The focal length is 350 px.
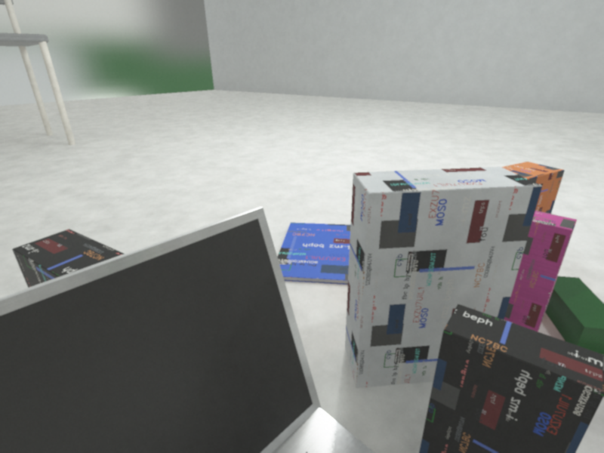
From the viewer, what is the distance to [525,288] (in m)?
0.42

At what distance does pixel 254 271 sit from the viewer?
0.31 meters

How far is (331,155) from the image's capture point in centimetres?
137.5

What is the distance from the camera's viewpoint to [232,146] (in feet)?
5.15

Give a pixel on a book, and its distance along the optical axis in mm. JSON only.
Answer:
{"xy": [315, 253], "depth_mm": 656}

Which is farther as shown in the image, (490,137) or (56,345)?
(490,137)

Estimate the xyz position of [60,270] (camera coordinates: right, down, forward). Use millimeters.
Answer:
(-231, 42, 335)

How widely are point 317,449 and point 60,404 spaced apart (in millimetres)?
216

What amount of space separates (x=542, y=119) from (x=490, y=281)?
227.3cm

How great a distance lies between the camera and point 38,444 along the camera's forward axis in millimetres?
208

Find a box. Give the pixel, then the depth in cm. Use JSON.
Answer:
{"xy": [428, 262], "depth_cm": 33.0}

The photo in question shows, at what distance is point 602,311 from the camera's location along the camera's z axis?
1.452ft

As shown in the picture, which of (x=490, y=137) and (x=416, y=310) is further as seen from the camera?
(x=490, y=137)

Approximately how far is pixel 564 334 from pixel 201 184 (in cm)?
93.7

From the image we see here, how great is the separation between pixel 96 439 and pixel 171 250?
0.429 ft

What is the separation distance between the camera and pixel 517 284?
42.8 centimetres

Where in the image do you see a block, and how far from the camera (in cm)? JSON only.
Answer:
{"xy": [577, 313], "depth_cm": 43.9}

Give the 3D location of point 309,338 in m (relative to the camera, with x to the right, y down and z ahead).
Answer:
(0.011, 0.150, 0.466)

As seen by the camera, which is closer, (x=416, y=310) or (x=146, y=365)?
(x=146, y=365)

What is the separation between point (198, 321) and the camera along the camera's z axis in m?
0.28
